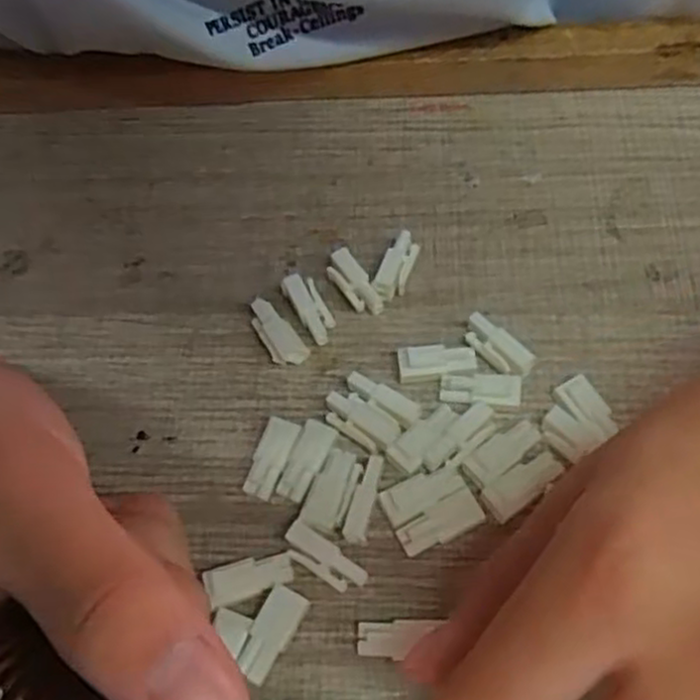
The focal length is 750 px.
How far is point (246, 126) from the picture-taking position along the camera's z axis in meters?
0.31

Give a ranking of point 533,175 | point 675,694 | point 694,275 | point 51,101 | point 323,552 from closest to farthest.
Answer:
point 675,694 → point 323,552 → point 694,275 → point 533,175 → point 51,101

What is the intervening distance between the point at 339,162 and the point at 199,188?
0.185ft

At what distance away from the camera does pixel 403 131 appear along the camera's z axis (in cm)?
30.0

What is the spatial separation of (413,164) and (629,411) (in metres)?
0.13

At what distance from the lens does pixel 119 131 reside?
12.35 inches

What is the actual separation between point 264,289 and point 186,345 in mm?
34

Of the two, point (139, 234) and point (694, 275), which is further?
point (139, 234)

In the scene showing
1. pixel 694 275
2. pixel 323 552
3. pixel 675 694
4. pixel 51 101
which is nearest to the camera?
pixel 675 694

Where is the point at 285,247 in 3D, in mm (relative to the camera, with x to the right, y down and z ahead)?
(-24, -38, 277)

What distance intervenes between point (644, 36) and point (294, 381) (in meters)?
0.19

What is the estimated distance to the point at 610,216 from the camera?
0.889 ft

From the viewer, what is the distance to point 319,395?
0.25 meters

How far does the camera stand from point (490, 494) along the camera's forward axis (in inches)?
8.62

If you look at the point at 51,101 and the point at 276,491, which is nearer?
the point at 276,491

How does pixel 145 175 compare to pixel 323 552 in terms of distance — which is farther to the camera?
pixel 145 175

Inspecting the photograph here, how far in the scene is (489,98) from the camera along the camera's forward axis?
0.30 meters

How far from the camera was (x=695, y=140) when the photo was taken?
285 millimetres

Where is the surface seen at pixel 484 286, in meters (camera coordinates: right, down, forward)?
(0.047, -0.022, 0.261)

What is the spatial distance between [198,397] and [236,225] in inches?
2.83

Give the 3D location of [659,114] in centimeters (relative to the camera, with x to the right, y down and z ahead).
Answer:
(12.2, -9.2, 29.3)

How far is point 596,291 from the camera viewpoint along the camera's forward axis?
0.26 metres

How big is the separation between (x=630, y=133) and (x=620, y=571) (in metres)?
0.21
